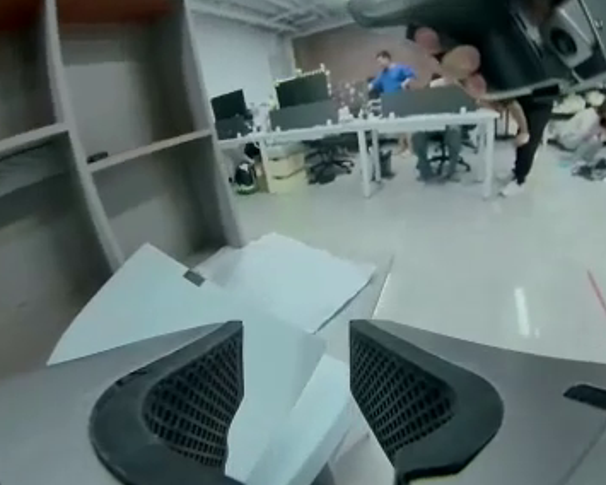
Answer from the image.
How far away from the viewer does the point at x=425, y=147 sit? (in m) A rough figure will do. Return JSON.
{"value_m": 2.69}
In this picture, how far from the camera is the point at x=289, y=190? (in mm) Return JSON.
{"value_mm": 3196}
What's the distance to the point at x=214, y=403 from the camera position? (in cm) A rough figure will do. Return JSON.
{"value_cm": 8}
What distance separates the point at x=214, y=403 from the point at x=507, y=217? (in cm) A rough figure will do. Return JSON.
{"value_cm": 242}
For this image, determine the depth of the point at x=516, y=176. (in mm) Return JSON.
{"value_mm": 2116}
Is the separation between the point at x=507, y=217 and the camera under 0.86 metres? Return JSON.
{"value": false}
